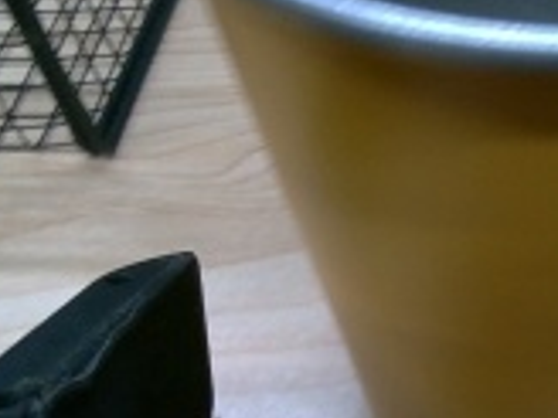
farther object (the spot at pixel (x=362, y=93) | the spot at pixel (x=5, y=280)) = spot at pixel (x=5, y=280)
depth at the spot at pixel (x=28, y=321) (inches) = 7
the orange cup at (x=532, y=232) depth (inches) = 3
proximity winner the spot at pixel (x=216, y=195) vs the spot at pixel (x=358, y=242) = spot at pixel (x=358, y=242)
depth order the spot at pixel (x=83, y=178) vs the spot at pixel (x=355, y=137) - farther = spot at pixel (x=83, y=178)
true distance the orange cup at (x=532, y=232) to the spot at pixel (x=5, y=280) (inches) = 6
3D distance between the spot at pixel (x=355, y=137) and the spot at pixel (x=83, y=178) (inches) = 6
